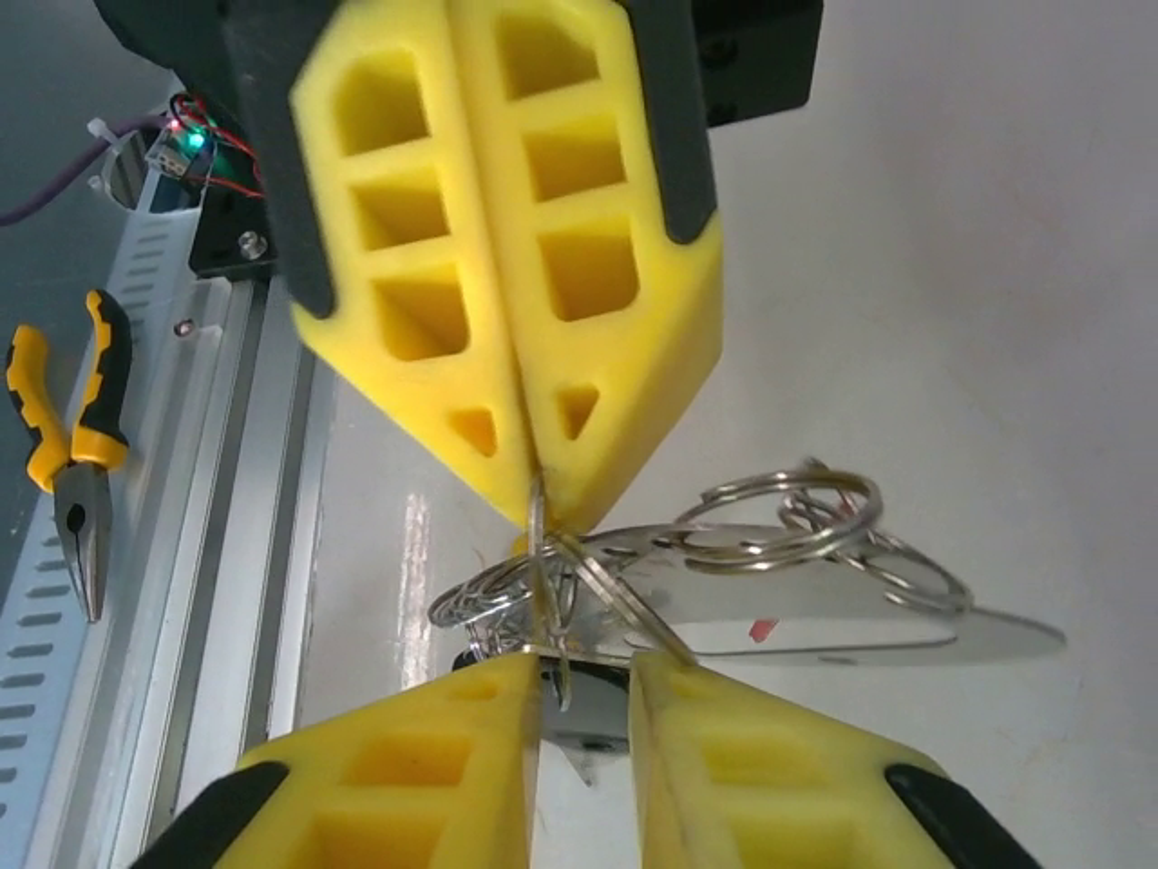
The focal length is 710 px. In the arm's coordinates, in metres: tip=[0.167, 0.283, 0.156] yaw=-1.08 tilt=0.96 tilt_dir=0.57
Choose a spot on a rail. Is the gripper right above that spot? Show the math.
Rail: pixel (218, 544)
Going straight down, the gripper lands at: (638, 758)
Error right in the image ≈ -0.164 m
Error up in the image ≈ 0.077 m
Image right, in the arm's axes = (cos(yaw), sin(yaw)) = (cos(-1.08), sin(-1.08)) = (0.471, -0.882)
Image up, in the arm's axes = (-sin(yaw), cos(yaw)) = (0.882, 0.471)
Move = error right * image right + error up * image up = -0.164 * (0.471, -0.882) + 0.077 * (0.882, 0.471) = (-0.009, 0.181) m
New position = tip + move = (0.167, 0.283) + (-0.009, 0.181) = (0.158, 0.464) m
Length of the move = sqrt((-0.009)^2 + 0.181^2) = 0.181 m
Lined up (within 0.02 m)? 0.181 >= 0.02, so no
